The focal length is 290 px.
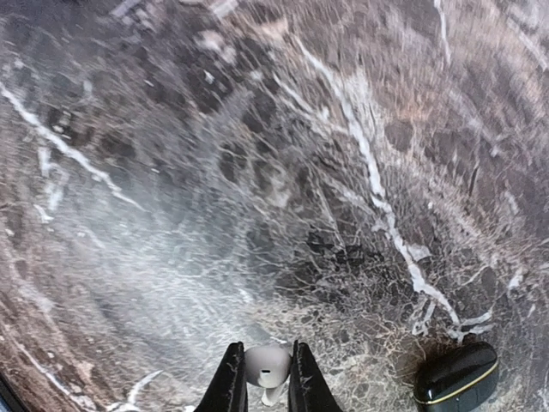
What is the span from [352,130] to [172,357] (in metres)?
0.16

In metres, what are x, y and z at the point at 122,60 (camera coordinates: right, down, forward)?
(-0.086, -0.087, 0.146)

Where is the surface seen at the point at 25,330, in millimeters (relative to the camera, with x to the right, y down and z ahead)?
(-188, 97, 162)

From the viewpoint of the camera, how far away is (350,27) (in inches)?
5.25

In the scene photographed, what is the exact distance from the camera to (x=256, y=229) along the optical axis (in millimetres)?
142

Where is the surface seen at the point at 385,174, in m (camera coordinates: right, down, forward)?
(0.058, -0.016, 0.135)

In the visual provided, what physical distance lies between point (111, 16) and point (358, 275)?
0.710ft

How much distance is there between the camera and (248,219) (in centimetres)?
14.2

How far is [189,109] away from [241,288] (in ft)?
0.31

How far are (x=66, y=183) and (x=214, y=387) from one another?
6.00 inches

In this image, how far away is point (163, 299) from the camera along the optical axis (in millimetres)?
148

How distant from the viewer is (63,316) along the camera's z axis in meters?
0.16

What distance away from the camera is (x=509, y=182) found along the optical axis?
0.416ft

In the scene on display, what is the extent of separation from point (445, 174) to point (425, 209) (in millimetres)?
22

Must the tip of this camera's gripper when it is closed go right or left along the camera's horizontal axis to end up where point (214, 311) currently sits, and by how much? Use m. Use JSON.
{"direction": "left", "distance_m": 0.027}

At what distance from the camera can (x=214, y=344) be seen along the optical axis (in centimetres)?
14.6

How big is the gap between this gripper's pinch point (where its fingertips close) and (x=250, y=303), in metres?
0.05

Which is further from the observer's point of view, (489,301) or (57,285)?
(57,285)

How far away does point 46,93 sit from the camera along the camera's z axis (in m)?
0.15

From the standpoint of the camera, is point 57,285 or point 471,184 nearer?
point 471,184

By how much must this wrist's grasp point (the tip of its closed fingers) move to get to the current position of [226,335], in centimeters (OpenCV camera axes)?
(-2.2, 1.6, 5.1)

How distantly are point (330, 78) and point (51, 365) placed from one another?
27.1 centimetres

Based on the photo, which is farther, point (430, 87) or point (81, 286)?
point (81, 286)

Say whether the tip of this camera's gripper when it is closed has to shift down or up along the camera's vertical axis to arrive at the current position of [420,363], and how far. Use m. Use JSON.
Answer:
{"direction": "down", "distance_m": 0.037}

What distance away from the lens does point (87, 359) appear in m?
0.16
